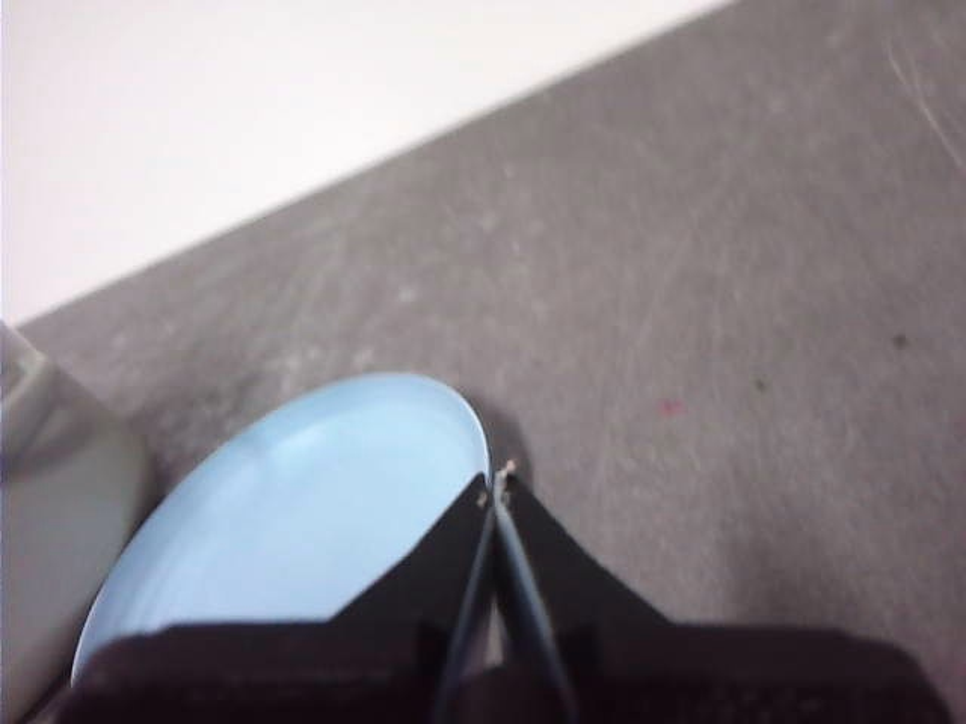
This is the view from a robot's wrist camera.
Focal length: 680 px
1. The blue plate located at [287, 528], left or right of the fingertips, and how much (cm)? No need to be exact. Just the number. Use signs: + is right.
-10
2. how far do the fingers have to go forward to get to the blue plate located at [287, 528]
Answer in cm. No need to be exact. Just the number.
17
